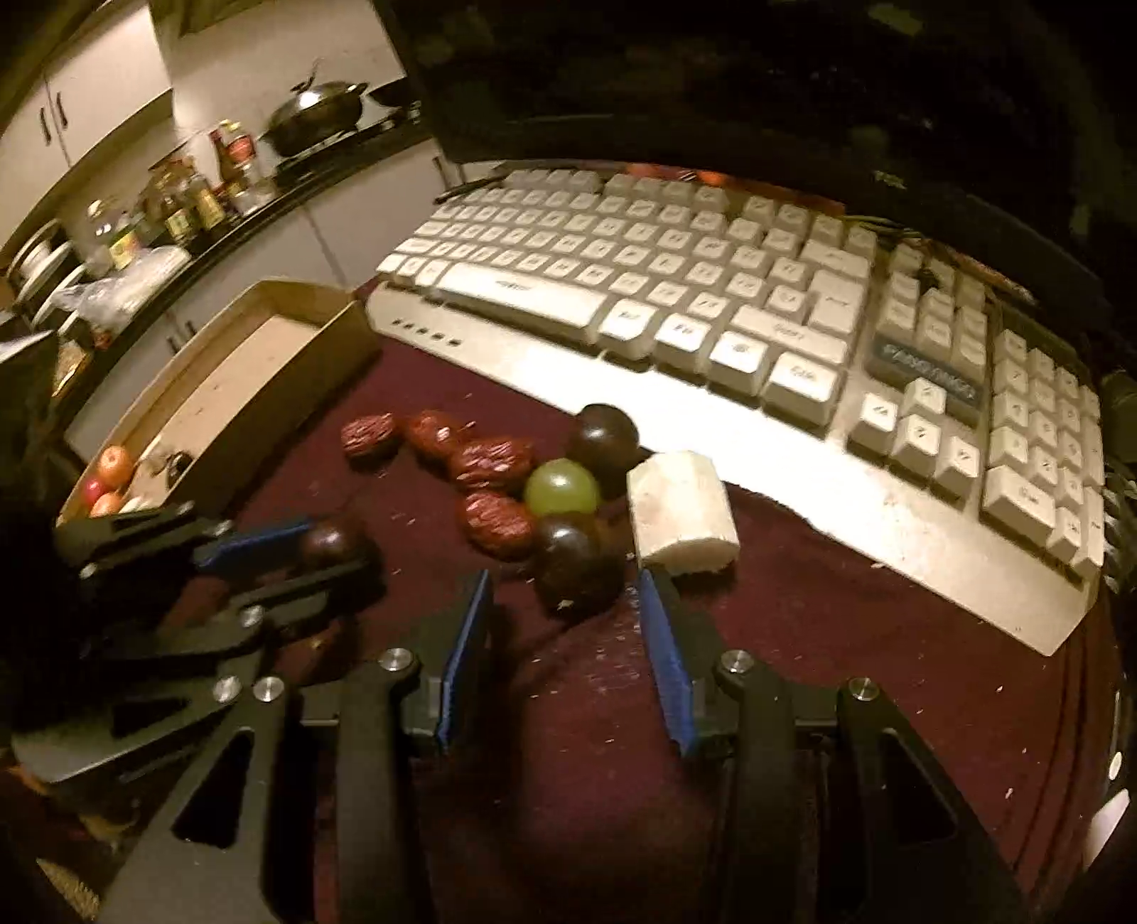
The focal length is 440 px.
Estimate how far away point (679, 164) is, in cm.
21.4
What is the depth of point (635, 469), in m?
0.130
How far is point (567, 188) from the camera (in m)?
0.234
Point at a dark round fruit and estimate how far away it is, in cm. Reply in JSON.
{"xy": [578, 566], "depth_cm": 11.5}
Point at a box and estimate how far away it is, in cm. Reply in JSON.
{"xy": [258, 370], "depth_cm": 25.7}
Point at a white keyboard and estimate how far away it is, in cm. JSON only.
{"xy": [914, 415], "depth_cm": 11.5}
